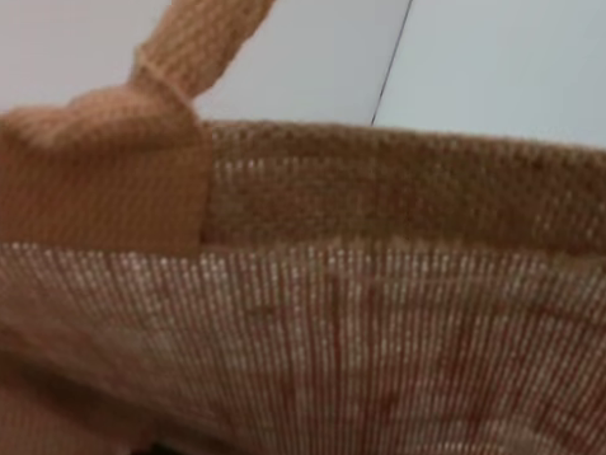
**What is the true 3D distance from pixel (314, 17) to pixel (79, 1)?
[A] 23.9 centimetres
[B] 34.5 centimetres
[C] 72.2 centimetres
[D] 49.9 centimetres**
[A]

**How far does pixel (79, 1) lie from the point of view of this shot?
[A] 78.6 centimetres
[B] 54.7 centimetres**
[A]

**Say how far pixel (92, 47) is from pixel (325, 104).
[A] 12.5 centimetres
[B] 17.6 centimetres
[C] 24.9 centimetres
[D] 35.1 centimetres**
[C]

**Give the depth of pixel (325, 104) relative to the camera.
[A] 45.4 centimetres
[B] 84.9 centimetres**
[B]

